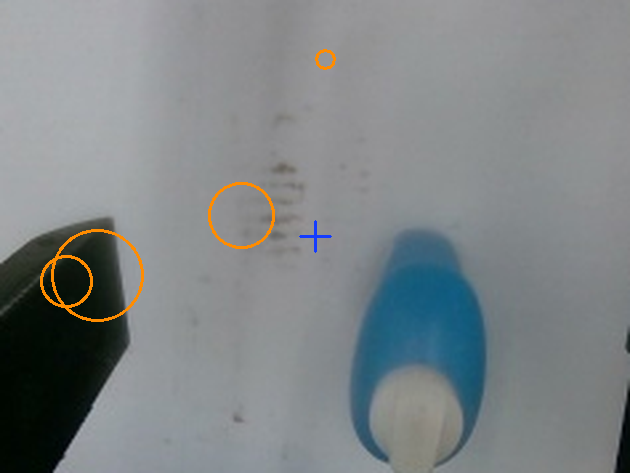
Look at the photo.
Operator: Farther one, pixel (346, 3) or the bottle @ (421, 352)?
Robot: pixel (346, 3)
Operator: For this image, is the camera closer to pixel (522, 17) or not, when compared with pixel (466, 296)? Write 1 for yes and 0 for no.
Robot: 0
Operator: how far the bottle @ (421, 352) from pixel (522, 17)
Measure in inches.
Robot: 9.6
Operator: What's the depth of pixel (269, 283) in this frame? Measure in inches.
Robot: 15.7
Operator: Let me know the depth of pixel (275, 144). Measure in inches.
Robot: 15.3
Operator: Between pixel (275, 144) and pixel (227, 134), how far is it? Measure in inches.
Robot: 1.3
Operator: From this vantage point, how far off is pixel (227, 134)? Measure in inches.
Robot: 15.4
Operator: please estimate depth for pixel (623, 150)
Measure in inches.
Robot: 13.9
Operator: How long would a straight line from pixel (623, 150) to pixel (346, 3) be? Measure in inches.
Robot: 7.7
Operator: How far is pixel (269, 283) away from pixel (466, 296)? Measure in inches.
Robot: 7.5
